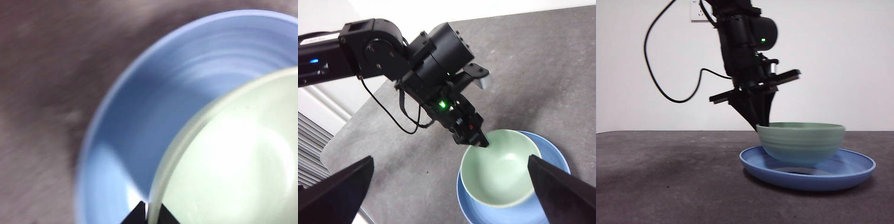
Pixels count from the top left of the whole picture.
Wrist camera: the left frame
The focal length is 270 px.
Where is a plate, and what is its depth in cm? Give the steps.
Position in the image: (127, 131)
Edge pixels: (75, 183), (294, 18)
Size in pixels = √((294 - 75)² + (183 - 18)²) = 274 px
Physical size ≈ 16.9 cm
Distance from the camera = focal length · physical size / size in pixels = 270 · 16.9 / 274 = 16.7 cm
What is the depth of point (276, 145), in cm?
16.4
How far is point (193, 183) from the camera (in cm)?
15.7
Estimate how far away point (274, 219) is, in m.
0.17
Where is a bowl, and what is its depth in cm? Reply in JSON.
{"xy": [241, 191], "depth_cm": 17.0}
